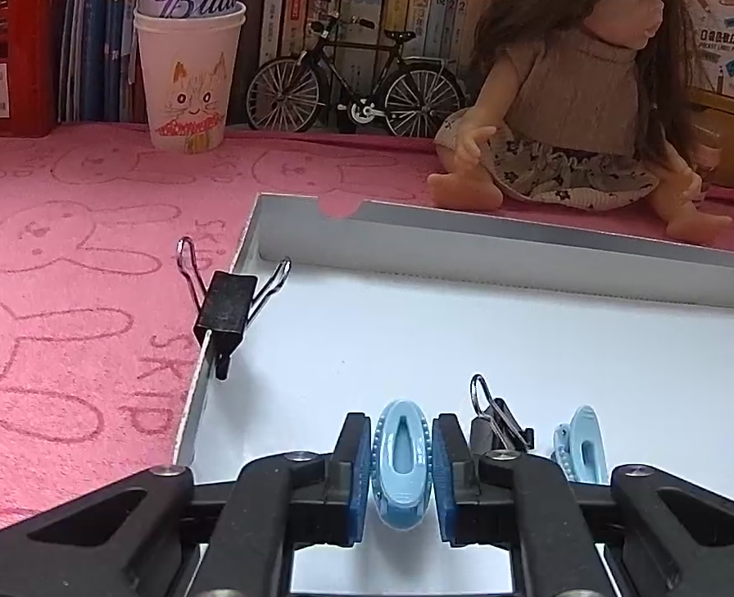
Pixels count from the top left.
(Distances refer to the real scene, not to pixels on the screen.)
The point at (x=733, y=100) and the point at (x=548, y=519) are 52.9 cm apart.
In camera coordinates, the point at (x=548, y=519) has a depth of 8.0 cm.
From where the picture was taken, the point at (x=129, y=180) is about 36.3 cm away.
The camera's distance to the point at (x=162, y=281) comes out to 26.8 cm.
